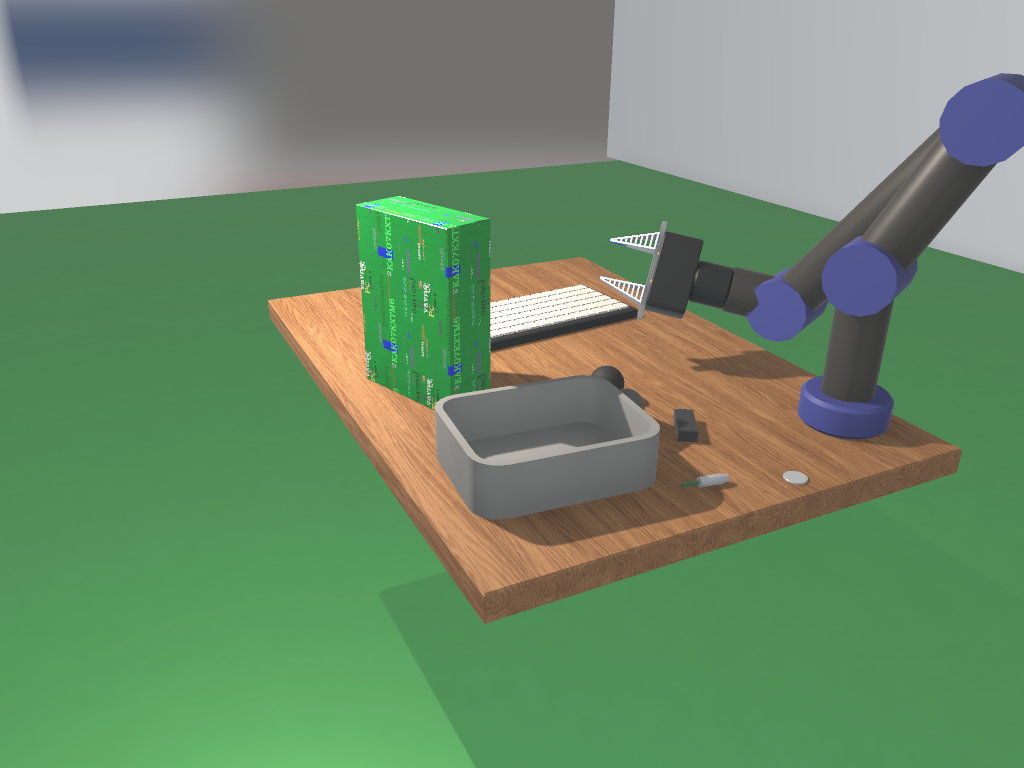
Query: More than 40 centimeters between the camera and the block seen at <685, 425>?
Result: yes
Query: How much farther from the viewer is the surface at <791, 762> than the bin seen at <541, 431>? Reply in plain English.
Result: 46.6 centimeters more distance.
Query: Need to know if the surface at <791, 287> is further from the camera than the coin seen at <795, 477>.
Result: yes
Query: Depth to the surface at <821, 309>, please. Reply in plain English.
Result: Roughly 102.9 centimeters.
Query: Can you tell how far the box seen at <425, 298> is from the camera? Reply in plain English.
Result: About 91.3 centimeters from the camera.
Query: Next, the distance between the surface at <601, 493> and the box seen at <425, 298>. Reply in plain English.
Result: Around 28.2 centimeters.
